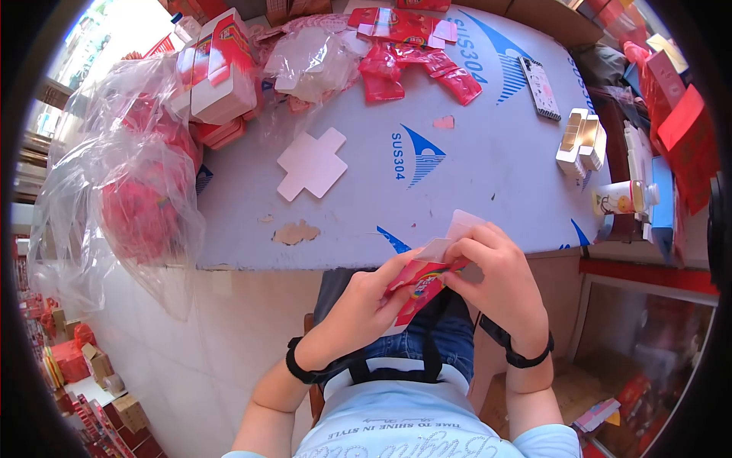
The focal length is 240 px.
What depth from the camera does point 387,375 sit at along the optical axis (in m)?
0.32

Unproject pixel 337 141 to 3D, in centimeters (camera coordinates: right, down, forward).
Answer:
(-4.7, -13.5, 33.1)

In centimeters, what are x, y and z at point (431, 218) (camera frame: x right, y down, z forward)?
(9.2, -2.0, 33.5)

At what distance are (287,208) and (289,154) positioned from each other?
83mm

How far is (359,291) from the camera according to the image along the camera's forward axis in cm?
21.2

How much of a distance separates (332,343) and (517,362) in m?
0.22

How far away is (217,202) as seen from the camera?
0.33m

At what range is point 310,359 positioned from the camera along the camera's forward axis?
0.746ft

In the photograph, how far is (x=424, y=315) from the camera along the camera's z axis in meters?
0.38

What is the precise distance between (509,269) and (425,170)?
0.21 m

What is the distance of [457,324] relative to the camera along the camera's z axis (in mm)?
429

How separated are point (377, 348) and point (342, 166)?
30.8cm

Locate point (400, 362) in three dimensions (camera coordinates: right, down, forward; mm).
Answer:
(52, 209, 334)

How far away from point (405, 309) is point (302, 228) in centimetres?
18.4

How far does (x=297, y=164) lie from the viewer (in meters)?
0.33

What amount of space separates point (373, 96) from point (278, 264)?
29.9 centimetres

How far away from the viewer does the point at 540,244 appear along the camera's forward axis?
1.102 ft

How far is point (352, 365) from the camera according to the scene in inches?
13.38
